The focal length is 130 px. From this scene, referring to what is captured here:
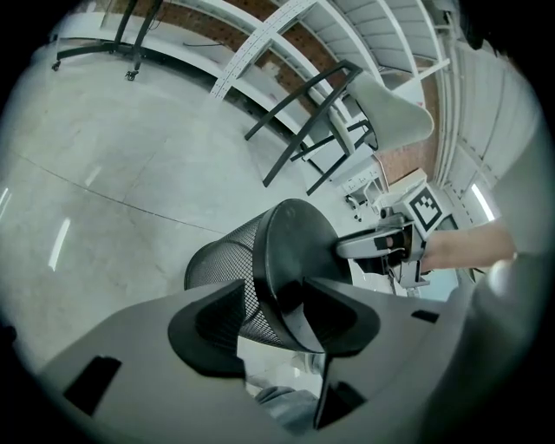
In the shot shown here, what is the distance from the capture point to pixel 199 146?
1.437 feet

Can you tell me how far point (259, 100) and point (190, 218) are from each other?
3.220ft

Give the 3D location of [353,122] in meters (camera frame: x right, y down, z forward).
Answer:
(0.690, -0.835, 0.894)

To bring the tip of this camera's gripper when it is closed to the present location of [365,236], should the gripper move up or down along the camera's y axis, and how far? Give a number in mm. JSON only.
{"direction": "up", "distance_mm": 25}

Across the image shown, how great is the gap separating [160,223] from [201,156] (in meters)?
0.294

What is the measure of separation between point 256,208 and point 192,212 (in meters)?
0.238

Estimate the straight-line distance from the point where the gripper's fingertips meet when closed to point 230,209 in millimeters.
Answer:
359

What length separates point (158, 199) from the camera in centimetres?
27.3

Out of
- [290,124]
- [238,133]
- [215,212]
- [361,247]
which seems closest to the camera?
[361,247]

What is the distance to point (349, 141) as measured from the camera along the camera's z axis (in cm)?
50.5

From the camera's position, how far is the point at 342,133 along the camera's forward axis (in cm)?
45.9

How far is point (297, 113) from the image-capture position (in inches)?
52.36

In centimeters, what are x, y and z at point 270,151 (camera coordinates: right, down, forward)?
(-2.7, -45.3, 83.5)

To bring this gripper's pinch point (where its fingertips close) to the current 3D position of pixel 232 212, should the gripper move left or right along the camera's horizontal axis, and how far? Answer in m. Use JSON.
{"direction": "left", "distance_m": 0.149}

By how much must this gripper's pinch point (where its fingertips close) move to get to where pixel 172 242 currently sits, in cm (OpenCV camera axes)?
(-25.5, 0.7, 15.4)

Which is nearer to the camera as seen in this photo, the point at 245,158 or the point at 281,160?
the point at 281,160

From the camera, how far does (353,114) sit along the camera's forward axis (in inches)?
34.76

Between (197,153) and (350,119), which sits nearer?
(197,153)

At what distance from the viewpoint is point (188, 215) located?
0.319 m

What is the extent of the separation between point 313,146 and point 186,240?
0.982 meters

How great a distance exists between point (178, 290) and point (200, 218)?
19.3cm

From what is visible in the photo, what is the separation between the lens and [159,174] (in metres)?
0.296

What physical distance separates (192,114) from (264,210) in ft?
1.958

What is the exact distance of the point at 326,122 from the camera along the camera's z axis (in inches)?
17.61

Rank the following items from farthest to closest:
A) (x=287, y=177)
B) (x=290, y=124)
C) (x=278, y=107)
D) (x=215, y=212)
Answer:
(x=290, y=124) > (x=287, y=177) > (x=278, y=107) > (x=215, y=212)

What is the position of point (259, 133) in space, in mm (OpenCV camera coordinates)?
(-110, -607, 850)

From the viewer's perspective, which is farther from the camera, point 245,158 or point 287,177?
point 287,177
